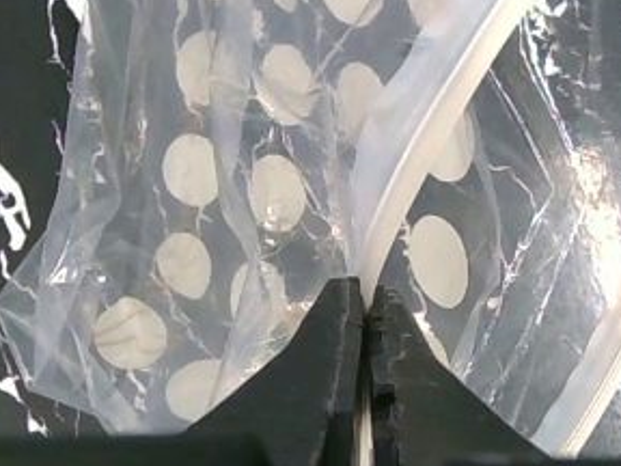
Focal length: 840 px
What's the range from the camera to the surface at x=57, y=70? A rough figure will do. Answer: Relative to the camera, the surface at x=57, y=70 sits at a depth of 362 mm.
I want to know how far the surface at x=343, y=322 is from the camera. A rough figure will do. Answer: Relative to the camera, the surface at x=343, y=322 sits at a depth of 126 mm.
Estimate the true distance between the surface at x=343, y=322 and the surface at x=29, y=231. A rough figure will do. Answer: distance from the surface at x=343, y=322 to the surface at x=29, y=231 is roughly 277 mm
